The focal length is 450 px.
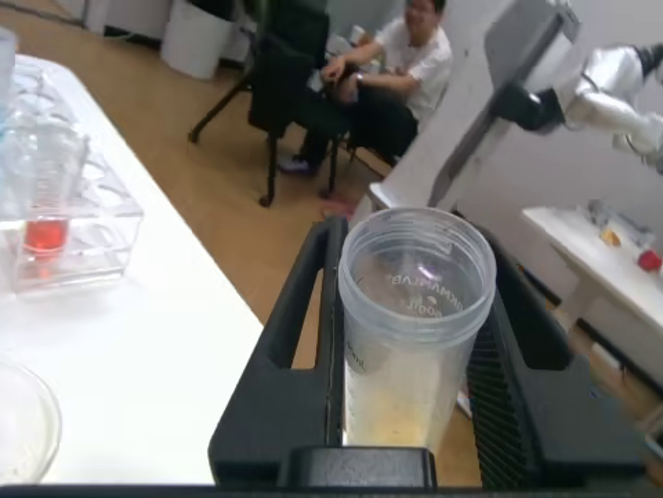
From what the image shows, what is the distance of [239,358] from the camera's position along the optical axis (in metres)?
0.398

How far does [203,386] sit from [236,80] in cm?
336.1

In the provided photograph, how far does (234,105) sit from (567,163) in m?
2.167

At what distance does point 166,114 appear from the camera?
2.402 meters

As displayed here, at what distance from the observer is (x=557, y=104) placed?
1678 millimetres

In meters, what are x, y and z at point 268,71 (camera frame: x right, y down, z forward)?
(-0.240, -0.690, 1.772)

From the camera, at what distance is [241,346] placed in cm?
41.0

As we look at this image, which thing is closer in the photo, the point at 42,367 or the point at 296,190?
the point at 42,367

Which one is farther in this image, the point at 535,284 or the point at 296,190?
the point at 535,284

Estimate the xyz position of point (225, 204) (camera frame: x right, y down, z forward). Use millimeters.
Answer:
(-448, -192, 1968)

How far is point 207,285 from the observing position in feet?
1.487

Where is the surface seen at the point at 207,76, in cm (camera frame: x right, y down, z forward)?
(-81.6, -114.5, 306.2)

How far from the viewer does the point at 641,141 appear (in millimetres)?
1159

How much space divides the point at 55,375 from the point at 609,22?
3.153 meters

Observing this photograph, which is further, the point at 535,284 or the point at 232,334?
the point at 535,284

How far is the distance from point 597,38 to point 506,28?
1324mm

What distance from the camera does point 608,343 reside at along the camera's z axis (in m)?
2.759

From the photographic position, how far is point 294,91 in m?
1.894

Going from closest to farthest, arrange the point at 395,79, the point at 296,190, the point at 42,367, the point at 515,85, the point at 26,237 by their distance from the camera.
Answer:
1. the point at 42,367
2. the point at 26,237
3. the point at 515,85
4. the point at 395,79
5. the point at 296,190

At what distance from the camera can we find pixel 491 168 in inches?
121.28

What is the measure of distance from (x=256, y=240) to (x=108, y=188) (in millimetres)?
1461

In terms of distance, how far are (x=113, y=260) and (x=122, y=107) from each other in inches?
82.73

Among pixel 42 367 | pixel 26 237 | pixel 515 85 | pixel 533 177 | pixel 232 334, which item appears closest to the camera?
pixel 42 367
